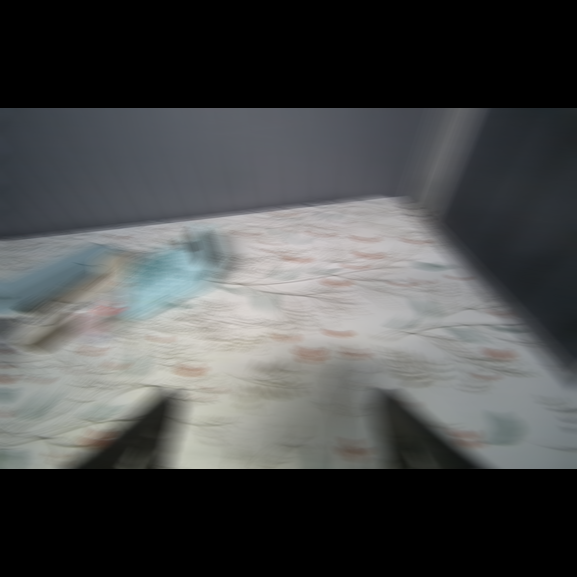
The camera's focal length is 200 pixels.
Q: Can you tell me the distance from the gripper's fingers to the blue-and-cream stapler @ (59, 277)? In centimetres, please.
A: 36.6 cm.
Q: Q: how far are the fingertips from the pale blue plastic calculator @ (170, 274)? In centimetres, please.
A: 26.2 cm.
